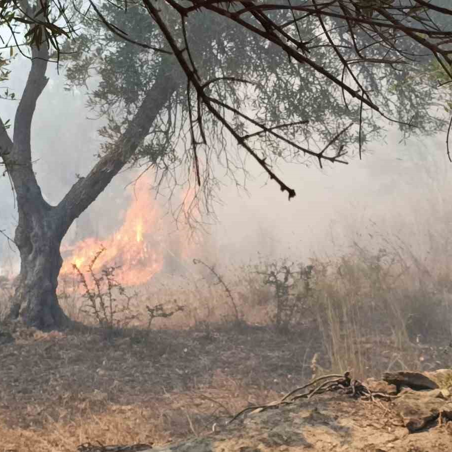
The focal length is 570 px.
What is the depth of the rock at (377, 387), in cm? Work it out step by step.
Edges: (363, 382), (395, 388)
Actual size: about 19.5 cm
Size in pixels = sqrt((395 - 363)^2 + (388 - 382)^2) = 33 px
Depth = focal length * actual size / size in pixels = 570 * 19.5 / 33 = 336.8 cm
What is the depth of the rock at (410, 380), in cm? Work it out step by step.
Edges: (383, 380), (434, 380)
Actual size: about 30.0 cm
Size in pixels = 434 - 383 = 51 px
Depth = focal length * actual size / size in pixels = 570 * 30.0 / 51 = 335.3 cm
